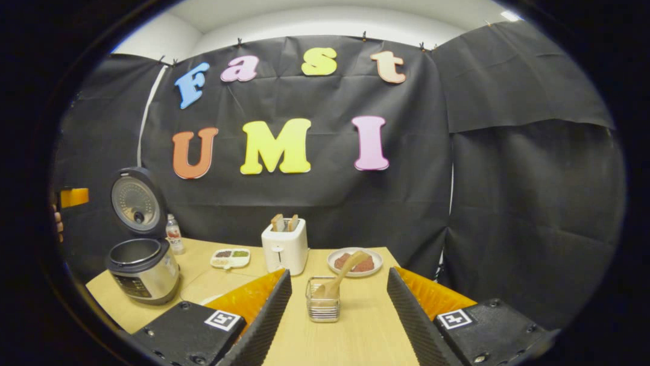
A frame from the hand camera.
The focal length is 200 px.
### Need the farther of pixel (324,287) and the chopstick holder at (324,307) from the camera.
pixel (324,287)

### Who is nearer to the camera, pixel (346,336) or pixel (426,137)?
pixel (346,336)

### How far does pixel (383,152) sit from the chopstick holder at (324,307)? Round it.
78 cm

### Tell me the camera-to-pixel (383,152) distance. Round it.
90 cm

